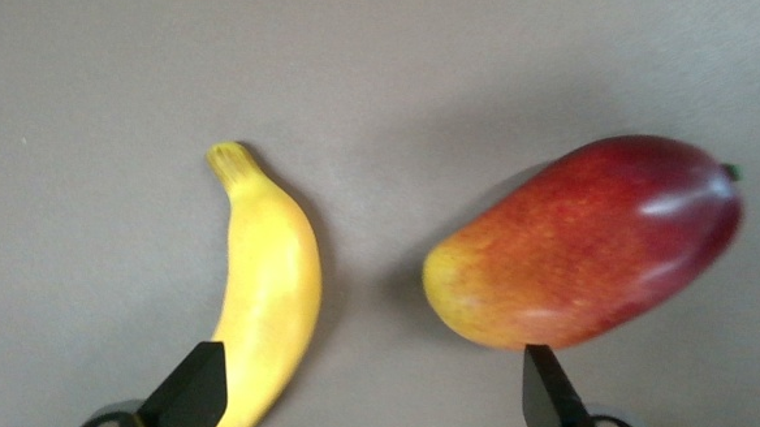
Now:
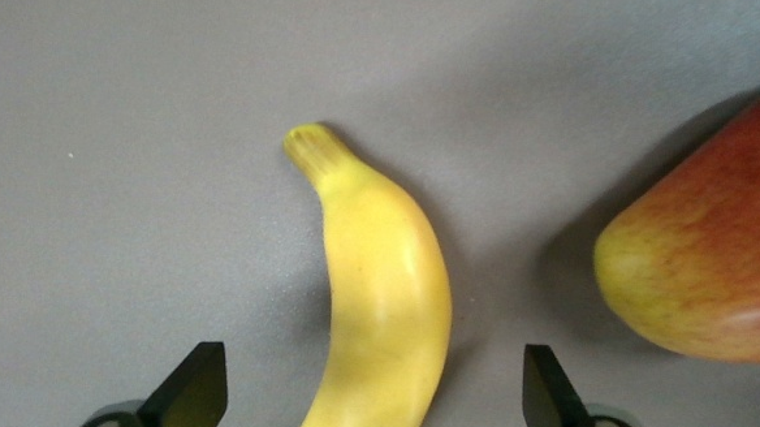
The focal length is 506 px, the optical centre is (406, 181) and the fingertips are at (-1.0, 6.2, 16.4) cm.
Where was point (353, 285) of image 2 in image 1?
[245, 270]
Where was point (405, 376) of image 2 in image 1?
[278, 345]
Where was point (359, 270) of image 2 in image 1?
[251, 259]
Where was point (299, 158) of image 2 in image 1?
[218, 168]
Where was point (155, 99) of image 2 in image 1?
[105, 104]
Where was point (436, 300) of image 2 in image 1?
[307, 287]
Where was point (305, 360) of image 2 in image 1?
[203, 328]
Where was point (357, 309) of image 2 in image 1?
[245, 288]
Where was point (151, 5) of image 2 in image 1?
[112, 28]
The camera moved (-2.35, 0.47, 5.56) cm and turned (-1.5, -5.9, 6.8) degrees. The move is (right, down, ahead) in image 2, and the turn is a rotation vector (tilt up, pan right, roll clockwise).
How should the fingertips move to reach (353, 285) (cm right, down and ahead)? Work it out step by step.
Same point in image 1: (245, 270)
Lens distortion: small
With the camera's turn undone = (245, 270) rotated by (1.5, 5.9, -6.8) degrees = (312, 269)
Shift in x = 312 - 353 = -41 px
Pixels from centre = 312 - 406 = -94 px
Depth = (focal length · move right - pixels from centre · move ahead) / shift = (506 · (-2.35) - (-94) · 5.56) / (-41) = (-1189.1 - (-522.64)) / (-41) = -666.46 / (-41) = 16.3 cm
Right of the camera = (x - centre x) · depth / focal length = (353 - 406) · 16.3 / 506 = -1.7 cm
Down from the camera = (y - centre y) · depth / focal length = (285 - 181) · 16.3 / 506 = 3.4 cm
From the fingertips = (right, down, depth) - fingertips = (-1.7, 3.4, 16.3) - (-1.0, 6.2, 16.4) = (-0.7, -2.8, -0.1) cm
If I closed now, would that point be between the fingertips? no
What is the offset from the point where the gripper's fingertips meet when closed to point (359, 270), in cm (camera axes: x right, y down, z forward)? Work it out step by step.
Same point in image 1: (251, 259)
Lens distortion: small
With the camera's turn undone = (251, 259) rotated by (1.5, 5.9, -6.8) degrees = (316, 258)
Shift in x = 316 - 359 = -43 px
Pixels from centre = 316 - 406 = -90 px
Depth = (focal length · move right - pixels from centre · move ahead) / shift = (506 · (-2.35) - (-90) · 5.56) / (-43) = (-1189.1 - (-500.4)) / (-43) = -688.7 / (-43) = 16.0 cm
Right of the camera = (x - centre x) · depth / focal length = (359 - 406) · 16.0 / 506 = -1.5 cm
Down from the camera = (y - centre y) · depth / focal length = (270 - 181) · 16.0 / 506 = 2.8 cm
From the fingertips = (right, down, depth) - fingertips = (-1.5, 2.8, 16.0) - (-1.0, 6.2, 16.4) = (-0.5, -3.4, -0.4) cm
If I closed now, would that point be between the fingertips? no
